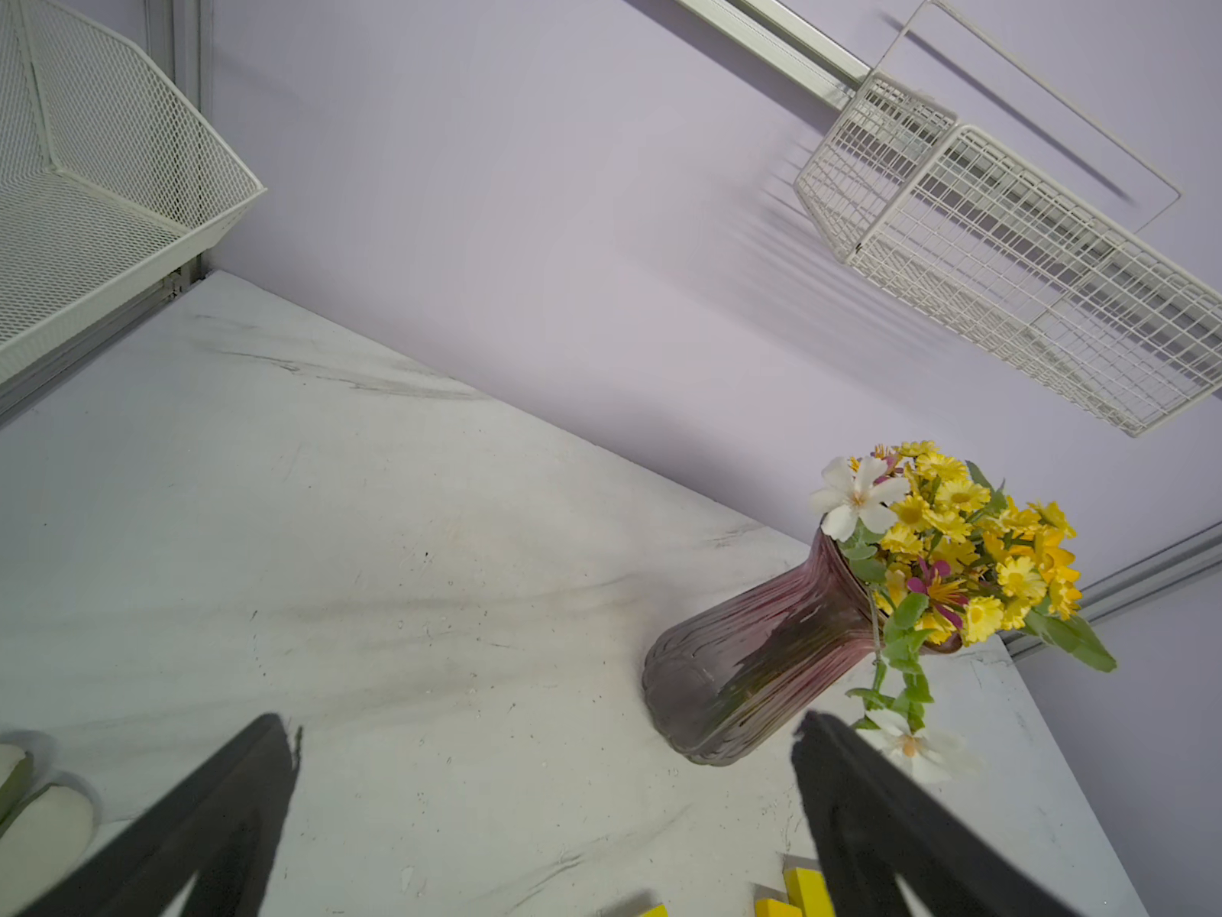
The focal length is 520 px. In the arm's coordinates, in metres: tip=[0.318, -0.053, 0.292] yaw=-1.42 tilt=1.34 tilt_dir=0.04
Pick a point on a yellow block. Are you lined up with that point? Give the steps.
Yellow block: at (806, 883)
Spot straight below the gripper: below the image
Gap right in the image ≈ 0.335 m
Gap up in the image ≈ 0.050 m
Image right, in the arm's axes = (cos(yaw), sin(yaw)) = (cos(-1.42), sin(-1.42)) = (0.150, -0.989)
Image up, in the arm's axes = (-sin(yaw), cos(yaw)) = (0.989, 0.150)
Move = gap right × image right + gap up × image up = 0.335 × (0.150, -0.989) + 0.050 × (0.989, 0.150) = (0.100, -0.324) m
New position = tip + move = (0.318, -0.053) + (0.100, -0.324) = (0.418, -0.377) m
Length of the move = √(0.100² + (-0.324)²) = 0.339 m
Lined up (within 0.02 m)? 0.339 ≥ 0.02, so no
